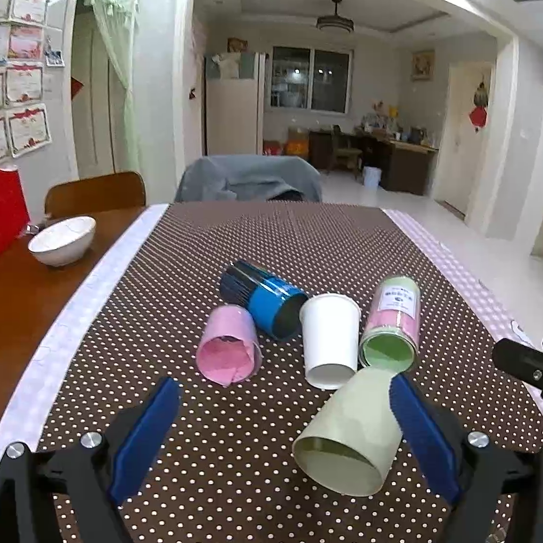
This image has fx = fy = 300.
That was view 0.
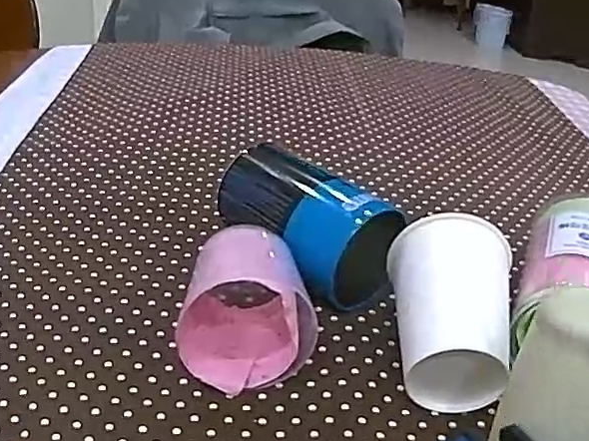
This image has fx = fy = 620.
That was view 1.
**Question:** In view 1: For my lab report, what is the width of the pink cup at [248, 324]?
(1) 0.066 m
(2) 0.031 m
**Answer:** 1

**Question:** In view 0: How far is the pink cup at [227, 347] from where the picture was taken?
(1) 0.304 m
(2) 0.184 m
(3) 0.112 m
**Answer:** 1

